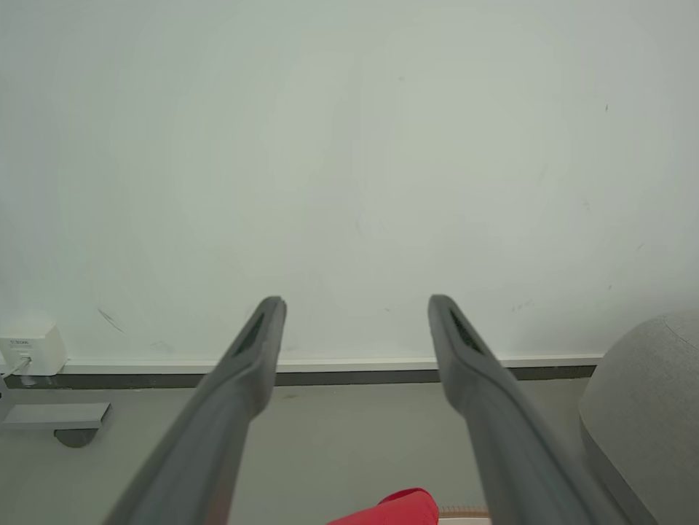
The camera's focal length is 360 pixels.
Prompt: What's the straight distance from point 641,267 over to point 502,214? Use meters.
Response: 0.362

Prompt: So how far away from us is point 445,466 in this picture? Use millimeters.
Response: 630

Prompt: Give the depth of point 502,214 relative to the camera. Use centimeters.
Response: 65.9

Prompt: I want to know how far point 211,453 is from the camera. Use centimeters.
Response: 6.1

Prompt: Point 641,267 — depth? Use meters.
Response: 0.740

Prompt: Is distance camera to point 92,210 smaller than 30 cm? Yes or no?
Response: no

